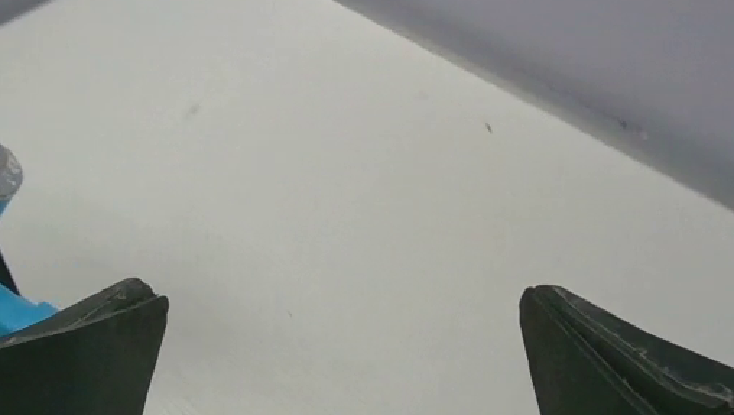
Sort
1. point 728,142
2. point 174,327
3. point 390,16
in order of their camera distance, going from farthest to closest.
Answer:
1. point 390,16
2. point 728,142
3. point 174,327

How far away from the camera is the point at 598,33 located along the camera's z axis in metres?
0.683

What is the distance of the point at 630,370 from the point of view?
3.67 inches

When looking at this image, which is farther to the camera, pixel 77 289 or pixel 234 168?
pixel 234 168

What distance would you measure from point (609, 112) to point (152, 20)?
55.6 cm

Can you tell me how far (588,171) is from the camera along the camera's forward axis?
2.268ft

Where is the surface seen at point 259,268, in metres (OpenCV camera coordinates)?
(-0.097, 0.055, 0.560)

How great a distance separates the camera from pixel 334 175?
2.099ft

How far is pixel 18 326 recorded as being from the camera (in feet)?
0.801

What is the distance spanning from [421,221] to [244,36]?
330mm

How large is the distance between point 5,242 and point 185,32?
33.4 centimetres

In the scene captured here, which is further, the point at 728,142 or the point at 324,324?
the point at 728,142

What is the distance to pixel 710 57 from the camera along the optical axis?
0.629m

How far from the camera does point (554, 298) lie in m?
0.129

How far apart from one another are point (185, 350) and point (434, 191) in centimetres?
29.1

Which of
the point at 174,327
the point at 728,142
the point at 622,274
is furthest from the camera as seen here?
the point at 728,142

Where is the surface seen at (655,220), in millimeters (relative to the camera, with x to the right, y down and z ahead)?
(302, 14, 659)

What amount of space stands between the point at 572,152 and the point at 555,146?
2.0 cm

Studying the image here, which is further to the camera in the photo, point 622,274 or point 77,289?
point 622,274

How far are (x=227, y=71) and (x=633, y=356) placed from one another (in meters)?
0.674

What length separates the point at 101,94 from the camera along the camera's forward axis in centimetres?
66.6

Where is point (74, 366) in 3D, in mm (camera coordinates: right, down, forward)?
(-49, 26, 101)

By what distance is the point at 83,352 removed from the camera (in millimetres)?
104
